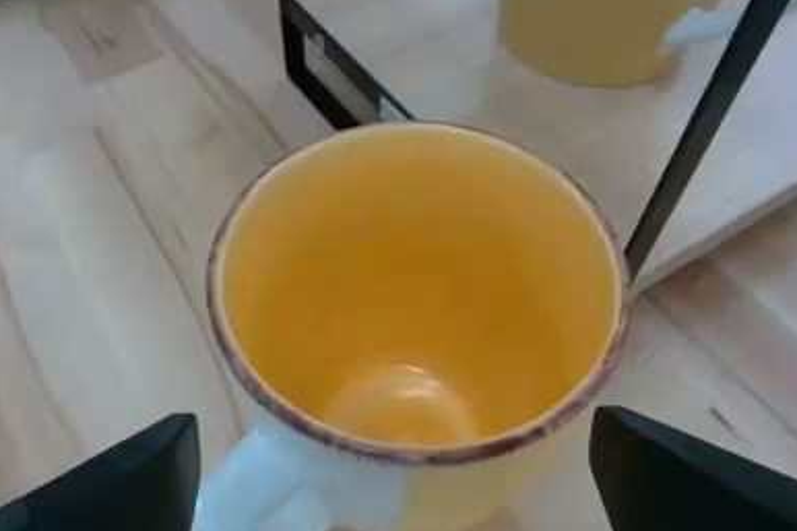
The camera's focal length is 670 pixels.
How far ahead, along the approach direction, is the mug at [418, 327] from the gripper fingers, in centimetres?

In the gripper's forward direction, the gap from the tips to the mug at [418, 327] measures 9.0 centimetres.

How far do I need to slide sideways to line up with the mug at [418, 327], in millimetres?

The arm's lateral step to align the jaws with the mug at [418, 327] is 16 millimetres right.

